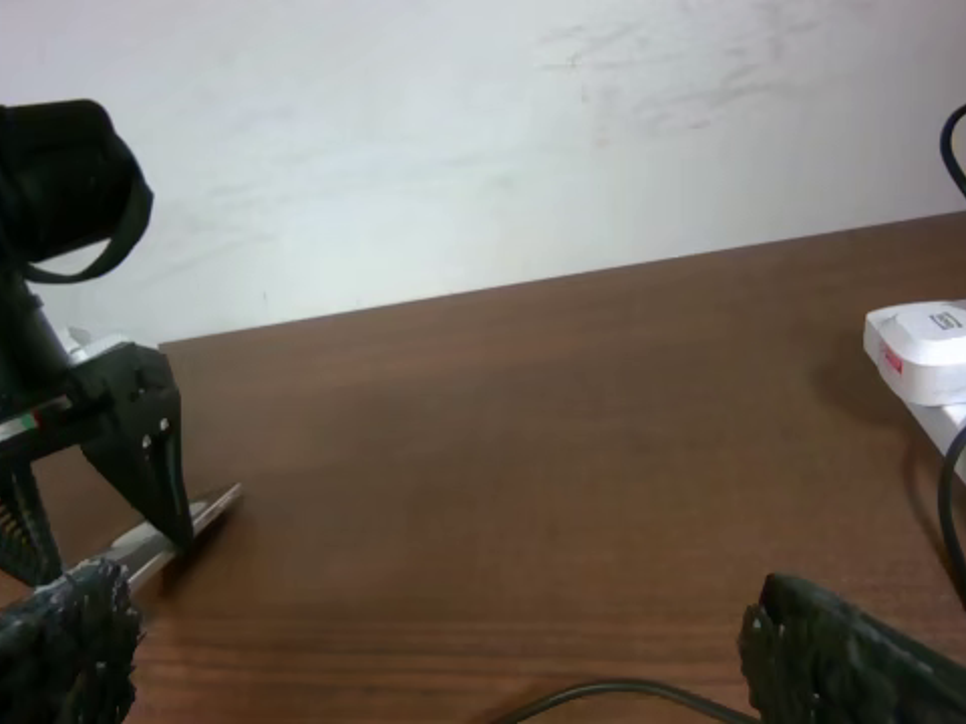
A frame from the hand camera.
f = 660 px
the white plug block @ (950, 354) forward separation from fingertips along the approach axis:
8.1 in.
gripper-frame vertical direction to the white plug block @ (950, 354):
Down.
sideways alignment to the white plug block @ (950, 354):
9.2 in right.
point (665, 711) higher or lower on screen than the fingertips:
Lower.
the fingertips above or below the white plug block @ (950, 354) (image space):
Below.
